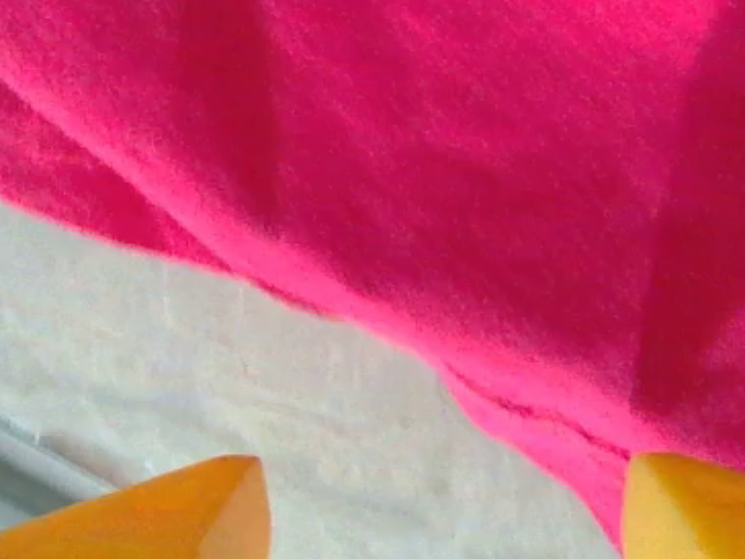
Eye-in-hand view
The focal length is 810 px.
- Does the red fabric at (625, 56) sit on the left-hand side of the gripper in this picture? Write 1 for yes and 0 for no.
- 0
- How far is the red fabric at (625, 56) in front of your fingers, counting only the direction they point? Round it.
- Approx. 3 cm
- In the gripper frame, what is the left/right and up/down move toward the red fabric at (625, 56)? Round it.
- 2 cm right, then 4 cm up
